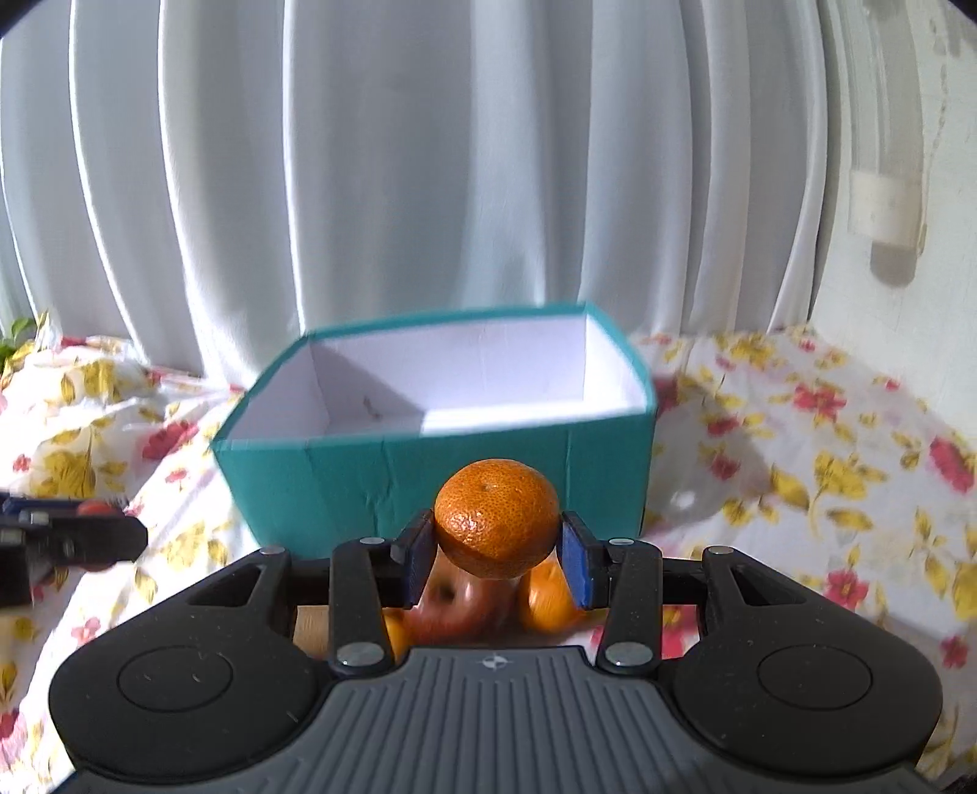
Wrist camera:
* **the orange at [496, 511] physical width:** 3.5 centimetres
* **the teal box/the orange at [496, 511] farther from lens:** The teal box
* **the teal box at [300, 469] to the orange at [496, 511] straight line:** 18.3 centimetres
